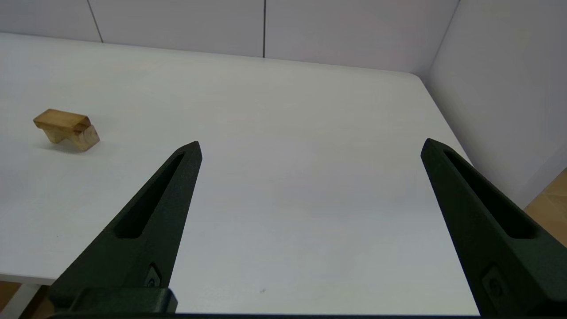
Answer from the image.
Tell me the width of the rectangular building block near (62, 118) in the real world. Use cm. Format: JSON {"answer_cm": 4.0}
What's the camera's distance to the rectangular building block near (62, 118)? Use cm. Format: JSON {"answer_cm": 37.7}
